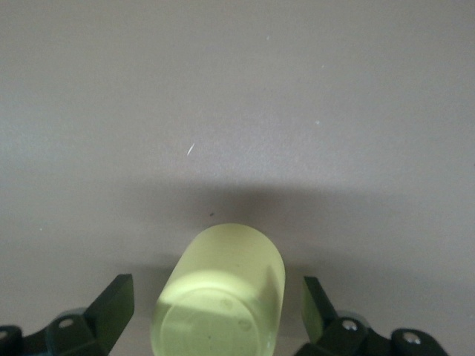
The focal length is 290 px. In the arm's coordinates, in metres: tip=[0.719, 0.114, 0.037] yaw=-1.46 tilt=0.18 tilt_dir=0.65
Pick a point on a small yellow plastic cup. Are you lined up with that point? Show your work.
Small yellow plastic cup: at (220, 297)
Where the gripper would land: (220, 283)
Gap right in the image ≈ 0.007 m
Gap up in the image ≈ 0.008 m (as if seen from straight overhead; perspective puts the point's pixel below the landing spot)
Image right, in the arm's axes = (cos(yaw), sin(yaw)) = (cos(-1.46), sin(-1.46)) = (0.111, -0.994)
Image up, in the arm's axes = (-sin(yaw), cos(yaw)) = (0.994, 0.111)
Move = gap right × image right + gap up × image up = 0.007 × (0.111, -0.994) + 0.008 × (0.994, 0.111) = (0.009, -0.006) m
Goal = tip + move = (0.719, 0.114) + (0.009, -0.006) = (0.728, 0.108) m
Length of the move = √(0.009² + (-0.006)²) = 0.011 m
Lined up (within 0.02 m)? 0.011 < 0.02, so yes
